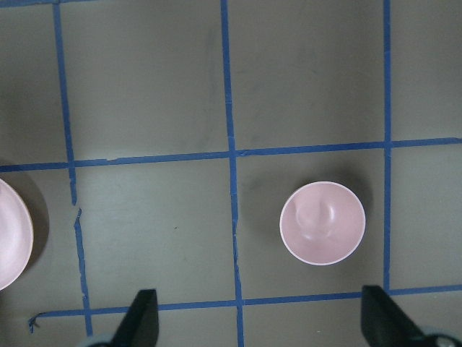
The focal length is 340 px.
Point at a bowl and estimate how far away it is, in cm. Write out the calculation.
Position in the image: (323, 217)
Edge pixels: (279, 223), (364, 223)
Apparent span = 364 - 279 = 85 px
True span ≈ 12.0 cm
Distance = focal length × true span / apparent span = 340 × 12.0 / 85 = 48.0 cm
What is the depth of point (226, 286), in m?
0.542
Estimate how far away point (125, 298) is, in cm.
54.2
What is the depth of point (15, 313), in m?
0.544
